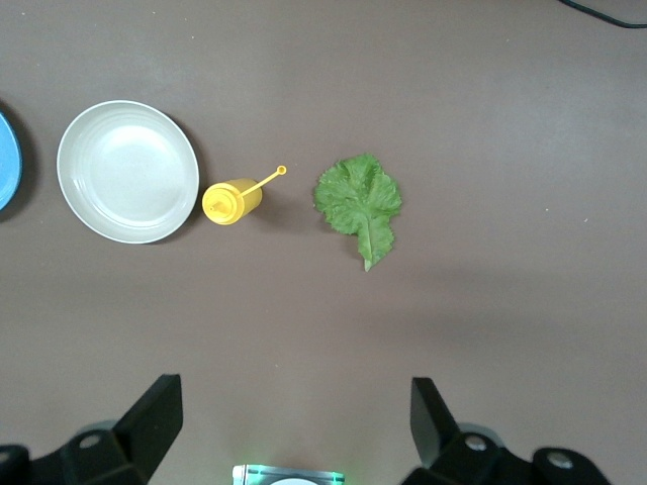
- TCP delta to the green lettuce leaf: Right: 6.1 cm, up: 8.0 cm and forward: 41.6 cm.
